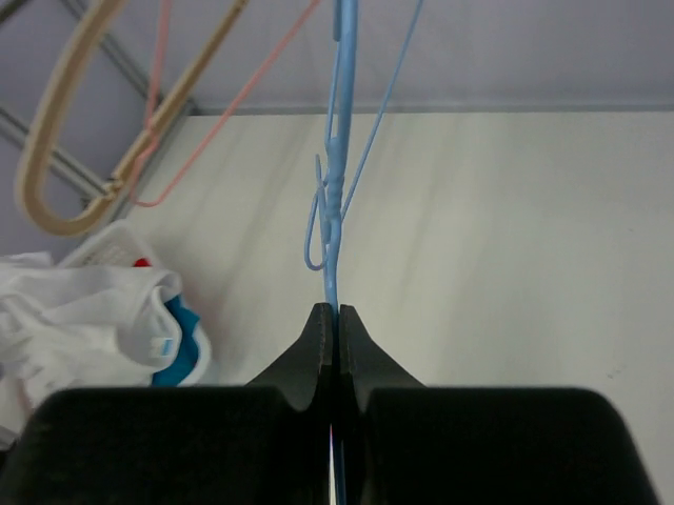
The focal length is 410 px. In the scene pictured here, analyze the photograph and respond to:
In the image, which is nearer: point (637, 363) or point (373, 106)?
point (637, 363)

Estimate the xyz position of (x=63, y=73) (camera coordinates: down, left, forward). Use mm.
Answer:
(-147, 222, 326)

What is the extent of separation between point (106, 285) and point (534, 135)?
0.654 meters

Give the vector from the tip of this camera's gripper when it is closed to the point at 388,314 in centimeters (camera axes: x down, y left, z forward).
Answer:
(6.0, -6.7, 42.7)

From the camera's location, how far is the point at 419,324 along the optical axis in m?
0.556

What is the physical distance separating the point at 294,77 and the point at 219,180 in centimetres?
25.1

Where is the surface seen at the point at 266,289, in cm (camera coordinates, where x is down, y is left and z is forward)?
(5.2, 11.8, 65.7)

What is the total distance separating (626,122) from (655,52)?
3.73 inches

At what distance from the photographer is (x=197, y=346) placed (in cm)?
52.5

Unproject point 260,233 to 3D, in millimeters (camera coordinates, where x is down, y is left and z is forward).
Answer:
(-42, 140, 720)

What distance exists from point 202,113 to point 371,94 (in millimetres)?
425

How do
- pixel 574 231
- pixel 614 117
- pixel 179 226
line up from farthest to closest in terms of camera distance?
1. pixel 179 226
2. pixel 614 117
3. pixel 574 231

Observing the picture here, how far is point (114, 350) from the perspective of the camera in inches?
17.20

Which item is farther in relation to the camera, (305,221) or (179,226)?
(179,226)

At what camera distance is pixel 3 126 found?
643 mm

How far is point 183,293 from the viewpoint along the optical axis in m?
0.704

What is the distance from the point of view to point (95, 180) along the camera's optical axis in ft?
2.540

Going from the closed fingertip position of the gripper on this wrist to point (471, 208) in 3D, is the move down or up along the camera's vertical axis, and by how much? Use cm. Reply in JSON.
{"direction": "up", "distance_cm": 9.2}

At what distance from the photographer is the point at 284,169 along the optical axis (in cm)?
77.8

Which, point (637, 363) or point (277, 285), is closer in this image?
point (637, 363)

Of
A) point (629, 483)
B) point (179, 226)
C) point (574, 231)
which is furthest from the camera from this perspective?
point (179, 226)

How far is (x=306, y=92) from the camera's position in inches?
32.68

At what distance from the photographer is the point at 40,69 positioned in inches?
28.59

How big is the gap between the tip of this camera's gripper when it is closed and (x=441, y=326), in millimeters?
425

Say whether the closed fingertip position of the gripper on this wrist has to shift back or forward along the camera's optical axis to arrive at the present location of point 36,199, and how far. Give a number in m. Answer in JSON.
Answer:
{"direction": "forward", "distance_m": 0.177}

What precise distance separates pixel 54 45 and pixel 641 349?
3.404ft

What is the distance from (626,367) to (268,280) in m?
0.493
